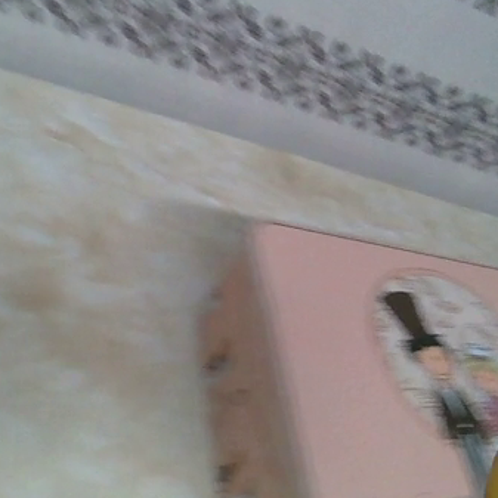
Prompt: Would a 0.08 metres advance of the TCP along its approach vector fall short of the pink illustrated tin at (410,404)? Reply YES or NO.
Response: YES

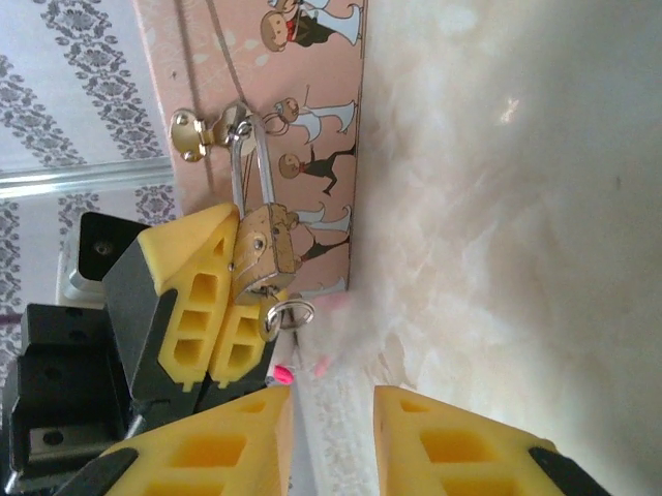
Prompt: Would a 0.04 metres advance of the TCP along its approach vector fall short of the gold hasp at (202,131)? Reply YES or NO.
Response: YES

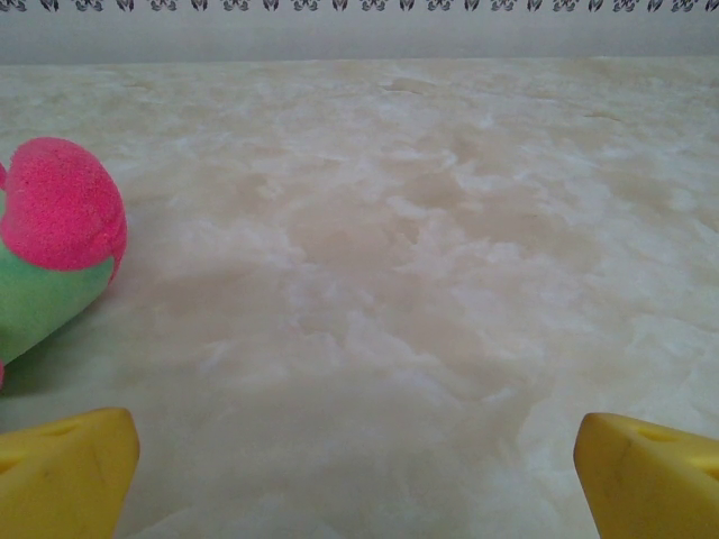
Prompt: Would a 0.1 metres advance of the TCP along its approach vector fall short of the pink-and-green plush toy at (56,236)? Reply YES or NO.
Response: NO

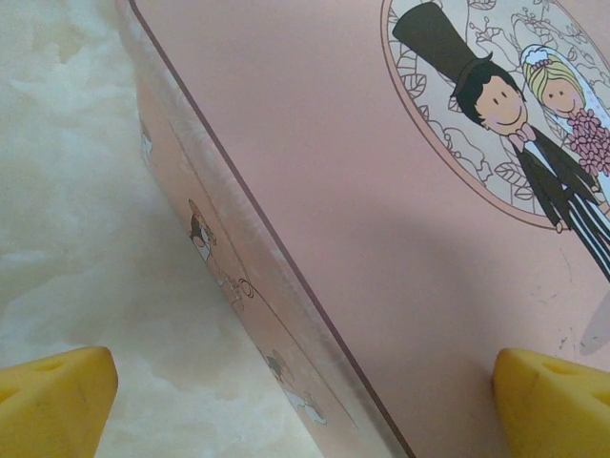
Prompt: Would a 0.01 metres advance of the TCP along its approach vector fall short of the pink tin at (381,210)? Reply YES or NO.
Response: YES

